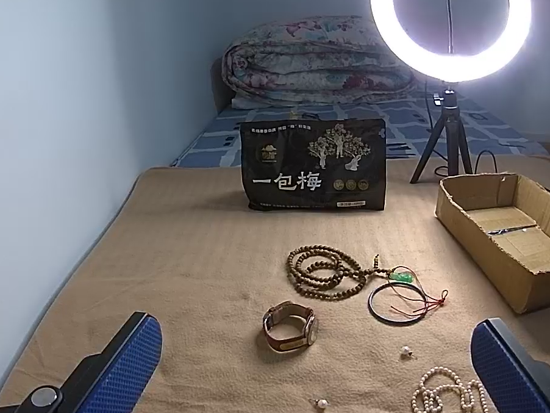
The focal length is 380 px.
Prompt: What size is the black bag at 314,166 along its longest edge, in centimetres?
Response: 23.8 cm

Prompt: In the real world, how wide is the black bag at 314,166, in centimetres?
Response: 14.8 cm

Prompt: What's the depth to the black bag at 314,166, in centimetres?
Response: 60.9 cm

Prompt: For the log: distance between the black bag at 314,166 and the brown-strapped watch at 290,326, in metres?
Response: 0.289 m

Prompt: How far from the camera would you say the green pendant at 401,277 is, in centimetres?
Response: 46.5 cm

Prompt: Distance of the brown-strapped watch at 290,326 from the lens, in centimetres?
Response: 40.2 cm

